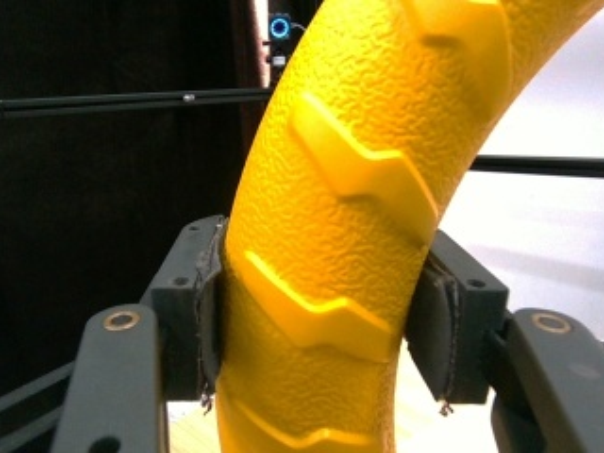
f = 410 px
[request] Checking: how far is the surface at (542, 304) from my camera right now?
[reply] Somewhere near 1638mm.
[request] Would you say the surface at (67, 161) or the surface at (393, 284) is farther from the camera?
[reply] That's the surface at (67, 161).
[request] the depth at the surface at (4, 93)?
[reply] Maybe 863mm.
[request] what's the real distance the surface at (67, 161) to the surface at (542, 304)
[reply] Around 1715mm.
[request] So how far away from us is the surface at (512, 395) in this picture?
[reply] It's roughly 71mm from the lens.
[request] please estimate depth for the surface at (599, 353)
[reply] That's 64mm.
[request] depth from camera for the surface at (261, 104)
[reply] I'd say 1412mm.
